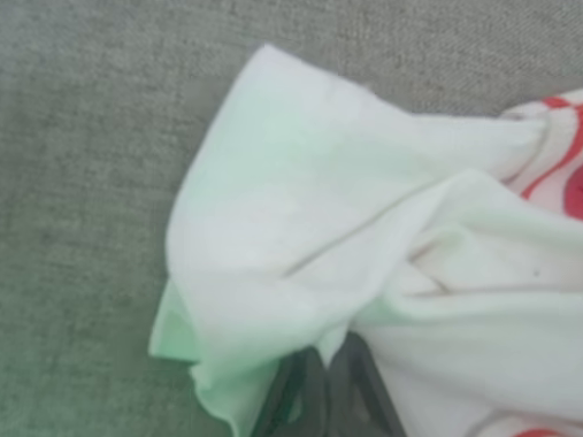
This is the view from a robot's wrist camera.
Operator: For the log: distance between point (20, 133) and point (47, 89) in metres? Return JSON.
Robot: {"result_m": 0.010}
Operator: For the log: distance between point (14, 89) and point (87, 353) in metres? Return JSON.
Robot: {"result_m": 0.049}
Operator: For the log: distance between point (163, 411) and point (155, 145) in metres? Return JSON.
Robot: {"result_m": 0.048}
Operator: Tell me: point (382, 67) or point (163, 411), which is nearer the camera? Return JSON.
Robot: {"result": "point (163, 411)"}
Operator: distance camera point (87, 353)
Report lengths in metres. Return JSON.
Robot: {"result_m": 0.096}
